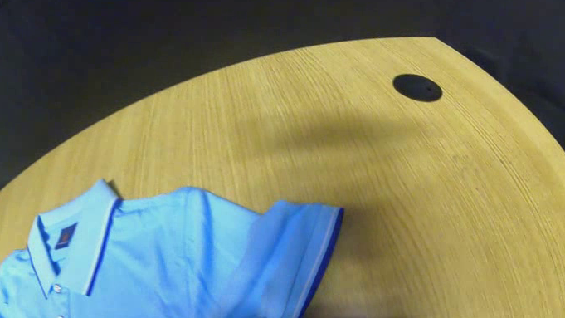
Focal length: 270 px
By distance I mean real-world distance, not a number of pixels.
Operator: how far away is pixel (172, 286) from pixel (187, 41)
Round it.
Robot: 28 cm
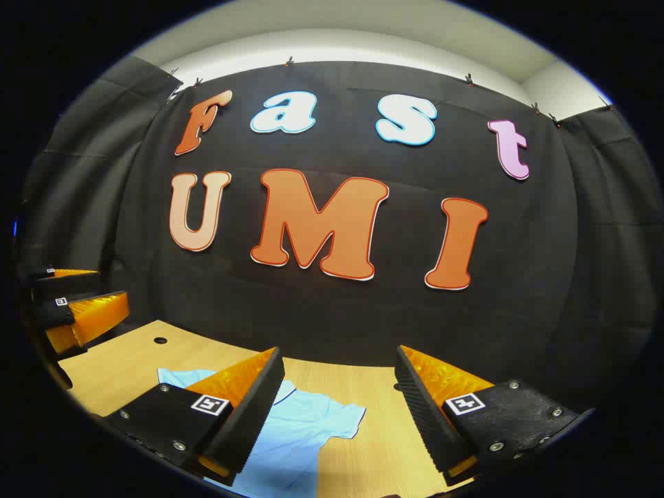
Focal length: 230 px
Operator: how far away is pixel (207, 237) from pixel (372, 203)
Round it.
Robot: 52 cm
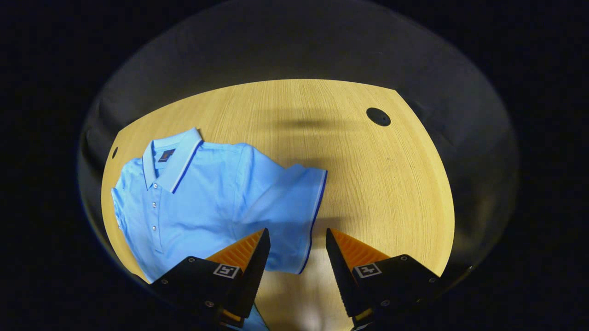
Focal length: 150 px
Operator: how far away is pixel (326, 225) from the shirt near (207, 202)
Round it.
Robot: 15 cm
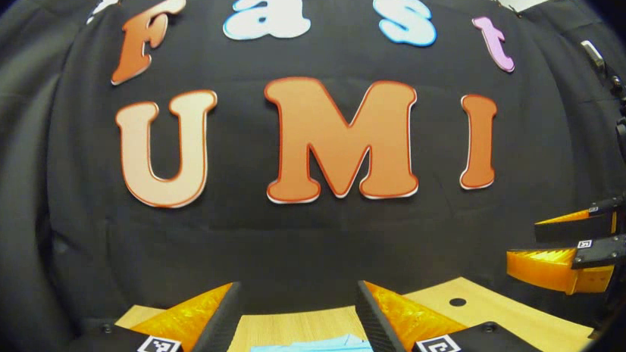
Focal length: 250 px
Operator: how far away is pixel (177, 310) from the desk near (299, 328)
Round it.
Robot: 58 cm
